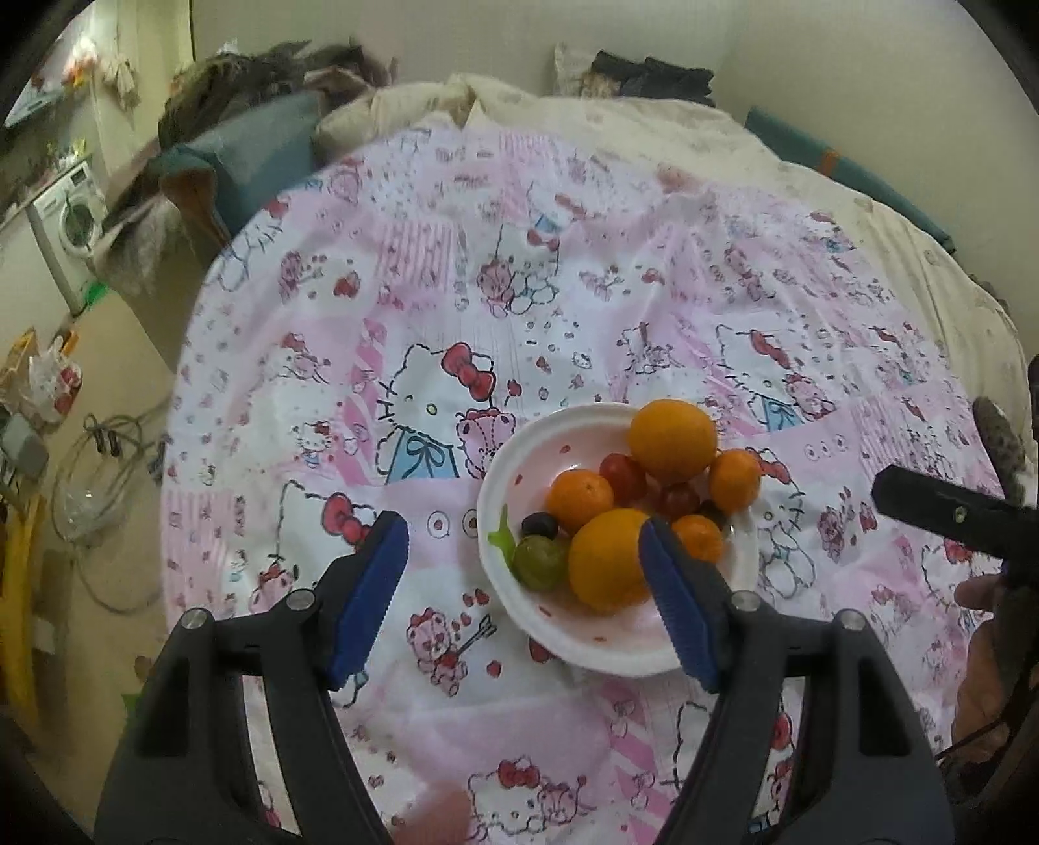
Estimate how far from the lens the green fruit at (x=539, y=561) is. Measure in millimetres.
Along the camera's viewing axis, the green fruit at (x=539, y=561) is 220 millimetres out.
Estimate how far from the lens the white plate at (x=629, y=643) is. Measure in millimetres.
Along the camera's viewing axis, the white plate at (x=629, y=643) is 208 millimetres out.
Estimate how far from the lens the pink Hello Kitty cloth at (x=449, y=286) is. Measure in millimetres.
Along the camera's viewing axis, the pink Hello Kitty cloth at (x=449, y=286) is 398 millimetres out.
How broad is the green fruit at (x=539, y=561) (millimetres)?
The estimated width of the green fruit at (x=539, y=561) is 32 millimetres.
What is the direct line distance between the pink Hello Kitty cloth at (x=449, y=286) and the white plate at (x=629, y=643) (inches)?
Measured in 3D, the distance from the pink Hello Kitty cloth at (x=449, y=286) to the white plate at (x=629, y=643) is 14.2 inches.
